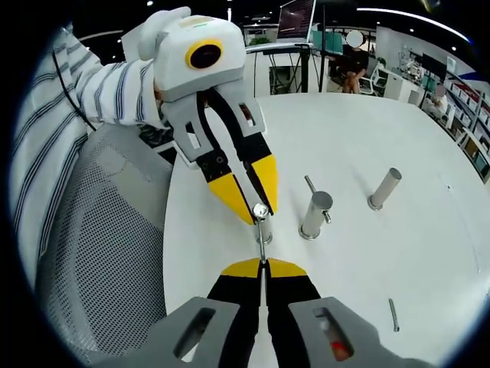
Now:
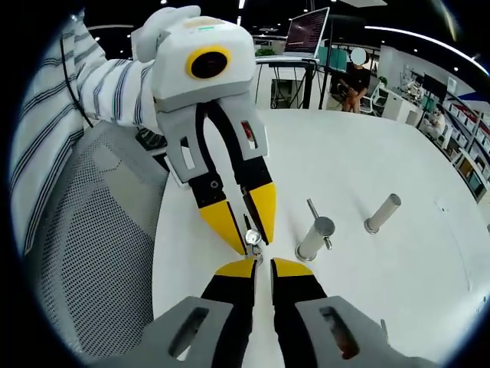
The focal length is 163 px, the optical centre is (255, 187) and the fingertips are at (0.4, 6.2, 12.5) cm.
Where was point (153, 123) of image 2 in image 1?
[155, 118]
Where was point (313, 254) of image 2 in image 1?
[316, 232]
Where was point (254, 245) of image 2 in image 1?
[262, 218]
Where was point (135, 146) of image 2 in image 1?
[139, 143]
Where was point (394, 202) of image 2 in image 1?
[394, 176]
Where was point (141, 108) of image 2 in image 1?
[142, 105]
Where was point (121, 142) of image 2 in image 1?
[125, 141]
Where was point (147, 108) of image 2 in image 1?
[148, 104]
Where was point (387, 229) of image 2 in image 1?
[390, 205]
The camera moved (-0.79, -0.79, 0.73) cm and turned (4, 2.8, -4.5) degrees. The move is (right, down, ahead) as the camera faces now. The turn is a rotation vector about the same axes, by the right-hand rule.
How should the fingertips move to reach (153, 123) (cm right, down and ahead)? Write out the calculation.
In image 1: (155, 118)
Lens distortion: too large to triangulate
Depth by eye ≈ 17.0 cm
Right of the camera ≈ -13.3 cm
Down from the camera ≈ -8.3 cm
From the fingertips = (right, down, depth) - fingertips = (-13.3, -8.3, 17.0) - (0.4, 6.2, 12.5) = (-13.7, -14.5, 4.5) cm
Between the fingers? no
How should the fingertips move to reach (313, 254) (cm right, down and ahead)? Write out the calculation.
In image 1: (316, 232)
Lens distortion: too large to triangulate
Depth by eye ≈ 15.1 cm
Right of the camera ≈ 6.0 cm
Down from the camera ≈ 7.0 cm
From the fingertips = (right, down, depth) - fingertips = (6.0, 7.0, 15.1) - (0.4, 6.2, 12.5) = (5.6, 0.8, 2.6) cm
Between the fingers? no
